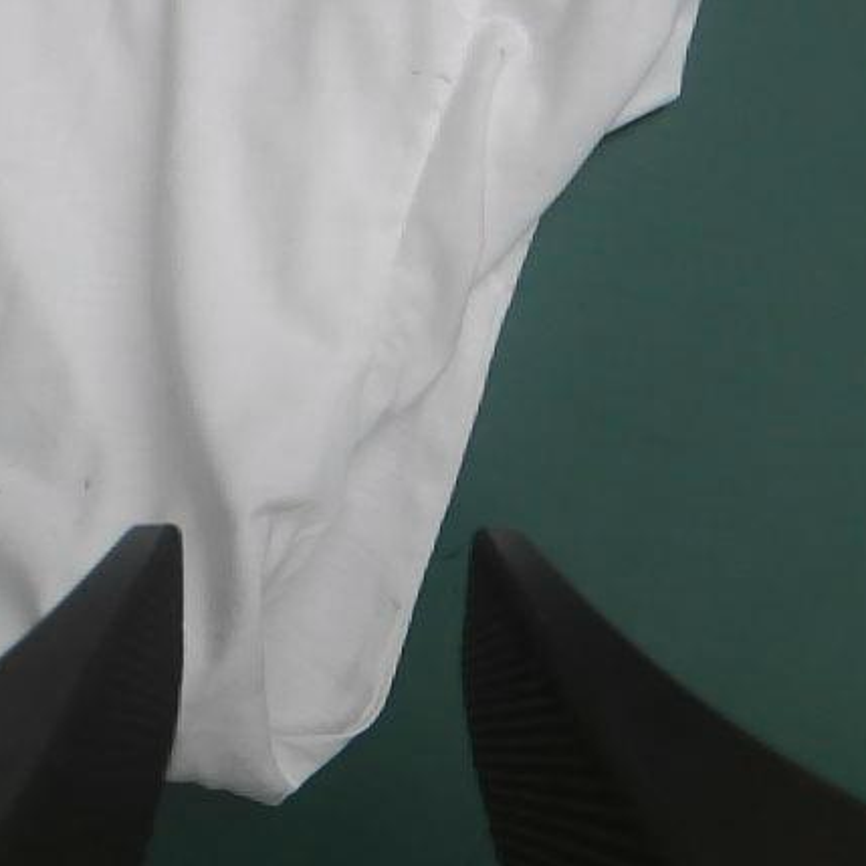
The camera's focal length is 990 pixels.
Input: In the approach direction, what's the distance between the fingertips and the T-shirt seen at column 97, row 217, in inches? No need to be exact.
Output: about 7 inches
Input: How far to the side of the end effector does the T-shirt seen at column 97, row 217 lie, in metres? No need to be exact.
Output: 0.07 metres left
